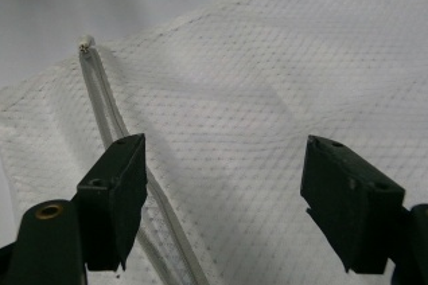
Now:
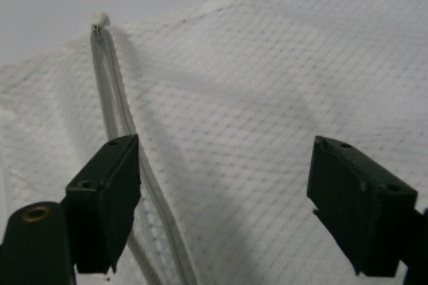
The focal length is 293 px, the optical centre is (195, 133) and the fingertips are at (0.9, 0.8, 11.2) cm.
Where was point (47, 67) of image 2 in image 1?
[42, 85]
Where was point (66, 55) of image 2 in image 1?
[58, 73]
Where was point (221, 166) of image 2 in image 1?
[205, 151]
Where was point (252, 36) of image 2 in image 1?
[222, 41]
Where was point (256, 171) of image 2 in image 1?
[236, 152]
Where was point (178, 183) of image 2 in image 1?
[167, 168]
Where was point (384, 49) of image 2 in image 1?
[336, 39]
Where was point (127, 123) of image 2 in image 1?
[117, 122]
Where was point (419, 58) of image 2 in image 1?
[367, 43]
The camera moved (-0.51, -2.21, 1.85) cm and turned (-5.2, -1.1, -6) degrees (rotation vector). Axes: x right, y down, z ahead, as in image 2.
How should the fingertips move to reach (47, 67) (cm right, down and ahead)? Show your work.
In image 1: (42, 85)
Lens distortion: small
Corrected for the turn = (42, 85) rotated by (5.2, 1.1, 6) degrees = (53, 42)
Shift in y = 42 - 67 = -25 px
Pixels from centre = 42 - 133 = -91 px
Depth = (focal length * move down - pixels from centre * move ahead) / shift = (293 * (-2.21) - (-91) * 1.85) / (-25) = (-647.53 - (-168.35)) / (-25) = -479.18 / (-25) = 19.2 cm
Right of the camera = (x - centre x) * depth / focal length = (47 - 195) * 19.2 / 293 = -9.7 cm
Down from the camera = (y - centre y) * depth / focal length = (67 - 133) * 19.2 / 293 = -4.3 cm
From the fingertips = (right, down, depth) - fingertips = (-9.7, -4.3, 19.2) - (0.9, 0.8, 11.2) = (-10.6, -5.1, 8.0) cm
Would the fingertips close on that exact spot? no
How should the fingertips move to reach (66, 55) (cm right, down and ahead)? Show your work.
In image 1: (58, 73)
Lens distortion: small
Corrected for the turn = (58, 73) rotated by (5.2, 1.1, 6) degrees = (70, 31)
Shift in y = 31 - 55 = -24 px
Pixels from centre = 31 - 133 = -102 px
Depth = (focal length * move down - pixels from centre * move ahead) / shift = (293 * (-2.21) - (-102) * 1.85) / (-24) = (-647.53 - (-188.7)) / (-24) = -458.83 / (-24) = 19.1 cm
Right of the camera = (x - centre x) * depth / focal length = (66 - 195) * 19.1 / 293 = -8.4 cm
Down from the camera = (y - centre y) * depth / focal length = (55 - 133) * 19.1 / 293 = -5.1 cm
From the fingertips = (right, down, depth) - fingertips = (-8.4, -5.1, 19.1) - (0.9, 0.8, 11.2) = (-9.3, -5.9, 7.9) cm
Would the fingertips close on that exact spot? no
